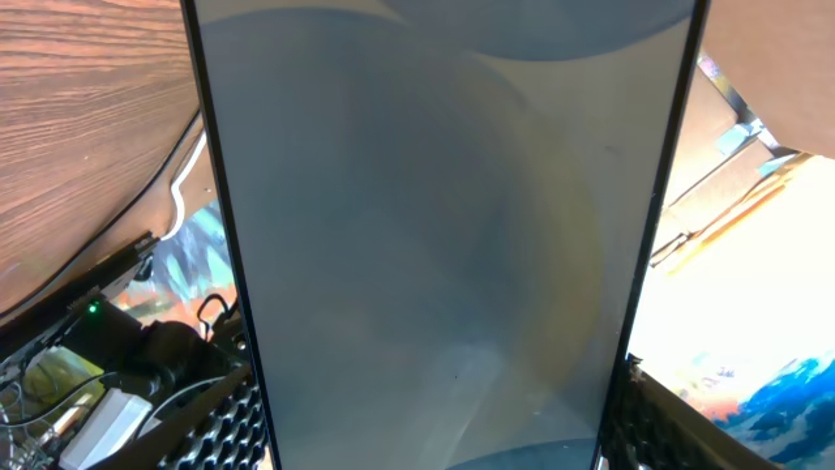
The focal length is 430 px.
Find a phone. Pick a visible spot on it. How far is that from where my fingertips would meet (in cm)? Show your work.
Where the fingertips would meet: at (414, 386), depth ~ 9.5 cm
Phone: at (441, 132), depth ~ 6.9 cm
Ahead = object depth - fingertip depth = 6.9 - 9.5 = -2.6 cm
Right of the fingertips ~ 0.5 cm
Down from the fingertips ~ -5.0 cm
Distance = sqrt(ahead**2 + right**2 + down**2) = sqrt((-2.6)**2 + 0.5**2 + (-5.0)**2) = 5.7 cm
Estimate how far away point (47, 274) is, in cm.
41.7
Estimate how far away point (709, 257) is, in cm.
101.0
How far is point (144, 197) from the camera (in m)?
0.492
